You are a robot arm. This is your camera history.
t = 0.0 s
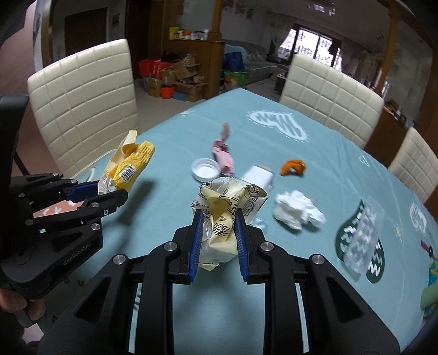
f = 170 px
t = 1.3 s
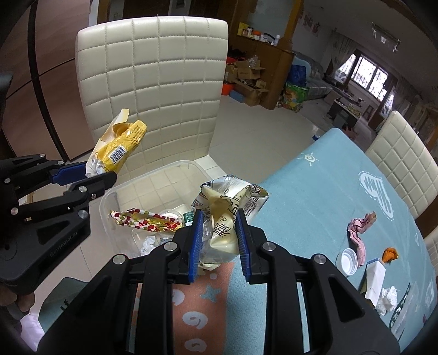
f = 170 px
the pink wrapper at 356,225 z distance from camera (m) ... 0.185
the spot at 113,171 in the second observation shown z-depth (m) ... 0.141
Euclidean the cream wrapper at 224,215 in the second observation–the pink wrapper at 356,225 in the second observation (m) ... 0.225
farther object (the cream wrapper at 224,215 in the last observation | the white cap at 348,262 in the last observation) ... white cap
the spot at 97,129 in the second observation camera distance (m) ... 0.316
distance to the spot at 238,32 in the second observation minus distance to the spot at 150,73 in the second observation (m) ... 1.403
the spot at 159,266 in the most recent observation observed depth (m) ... 0.061
